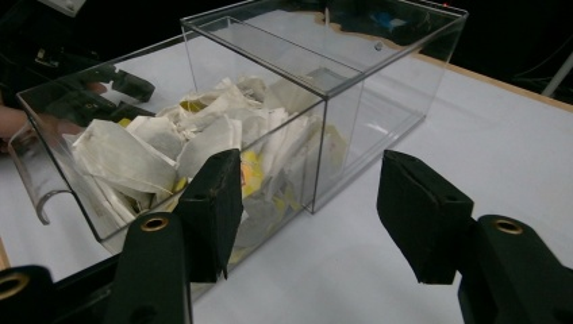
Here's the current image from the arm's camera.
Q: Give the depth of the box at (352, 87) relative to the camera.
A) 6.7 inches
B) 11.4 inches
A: A) 6.7 inches
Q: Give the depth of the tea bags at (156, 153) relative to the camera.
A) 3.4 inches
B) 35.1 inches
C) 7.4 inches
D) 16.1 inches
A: C) 7.4 inches
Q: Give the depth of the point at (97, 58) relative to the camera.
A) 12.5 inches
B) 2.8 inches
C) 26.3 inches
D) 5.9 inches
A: A) 12.5 inches
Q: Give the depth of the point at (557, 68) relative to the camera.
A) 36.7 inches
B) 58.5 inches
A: B) 58.5 inches
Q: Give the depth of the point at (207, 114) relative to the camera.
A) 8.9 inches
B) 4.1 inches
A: A) 8.9 inches
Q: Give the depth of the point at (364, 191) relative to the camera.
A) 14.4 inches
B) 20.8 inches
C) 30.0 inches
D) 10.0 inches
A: D) 10.0 inches
